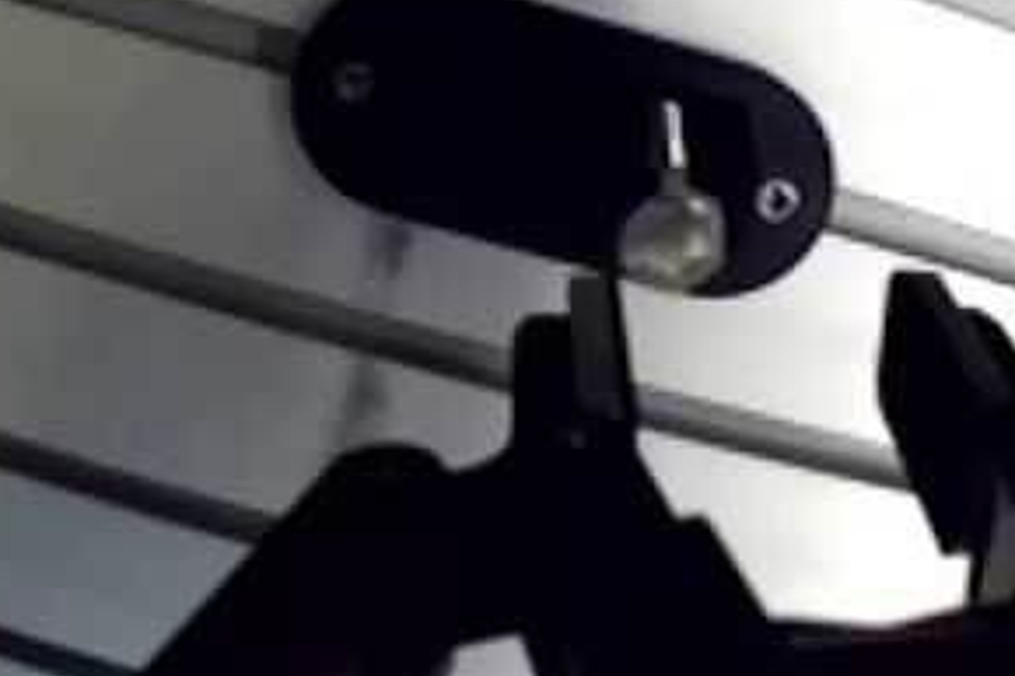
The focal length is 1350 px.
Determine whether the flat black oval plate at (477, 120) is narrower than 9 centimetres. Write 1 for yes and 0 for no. 1
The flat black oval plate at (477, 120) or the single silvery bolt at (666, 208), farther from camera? flat black oval plate
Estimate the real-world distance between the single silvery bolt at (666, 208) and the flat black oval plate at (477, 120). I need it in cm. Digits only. 5.1
